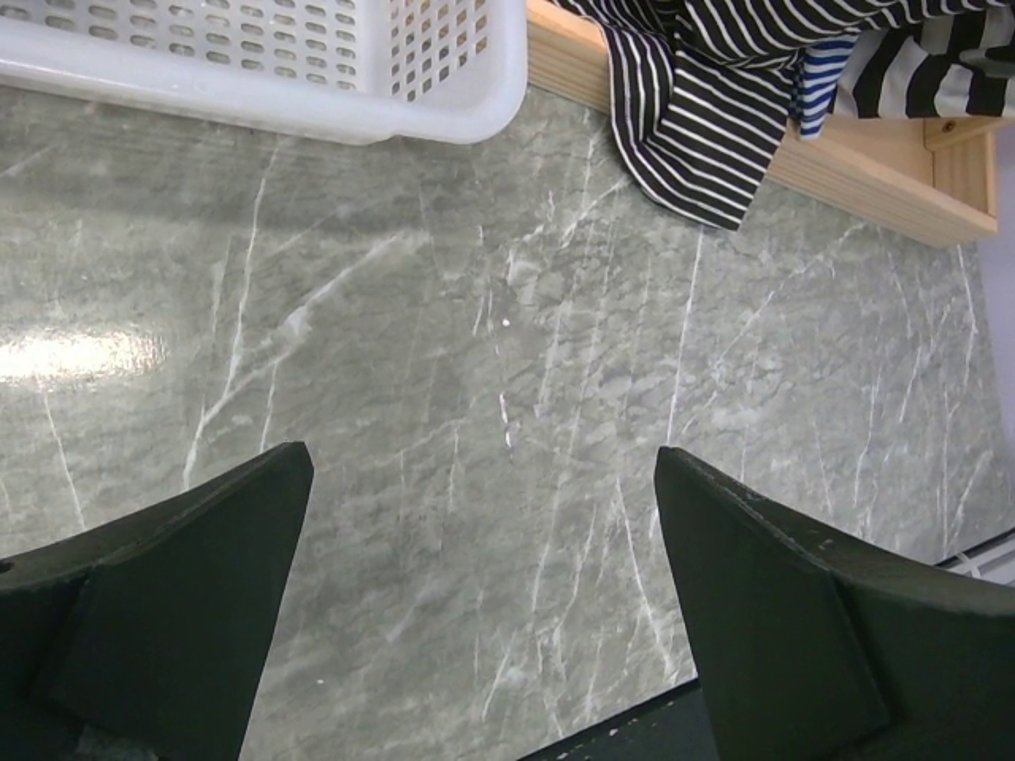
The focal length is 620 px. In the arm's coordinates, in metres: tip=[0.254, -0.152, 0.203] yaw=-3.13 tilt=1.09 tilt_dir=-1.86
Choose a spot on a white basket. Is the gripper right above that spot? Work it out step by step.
White basket: at (333, 70)
Going straight down, the gripper lands at: (309, 460)
Gap right in the image ~ -0.001 m
Gap up in the image ~ 0.205 m
Image right, in the arm's axes = (cos(yaw), sin(yaw)) = (cos(-3.13), sin(-3.13)) = (-1.000, -0.012)
Image up, in the arm's axes = (-sin(yaw), cos(yaw)) = (0.012, -1.000)
Move = gap right * image right + gap up * image up = -0.001 * (-1.000, -0.012) + 0.205 * (0.012, -1.000) = (0.003, -0.205) m
Goal = tip + move = (0.254, -0.152) + (0.003, -0.205) = (0.257, -0.357) m
Distance to move = sqrt(0.003**2 + (-0.205)**2) = 0.205 m
Lined up (within 0.02 m)? 0.205 >= 0.02, so no
